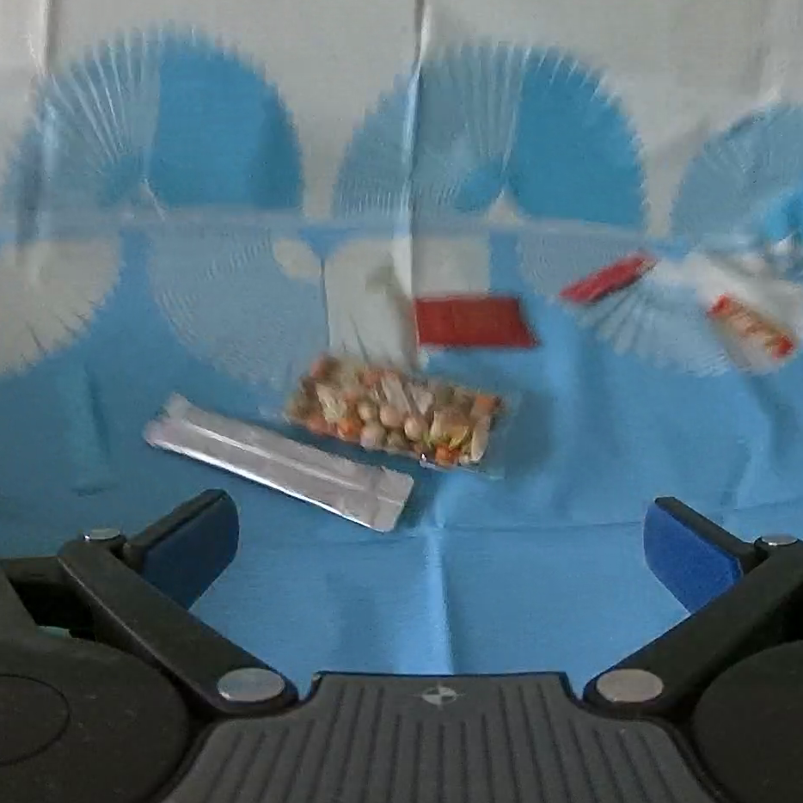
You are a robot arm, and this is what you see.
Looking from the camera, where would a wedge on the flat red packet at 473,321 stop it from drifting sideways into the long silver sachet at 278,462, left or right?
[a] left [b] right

a

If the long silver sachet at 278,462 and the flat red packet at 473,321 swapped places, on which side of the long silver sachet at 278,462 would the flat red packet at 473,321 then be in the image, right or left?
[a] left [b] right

a

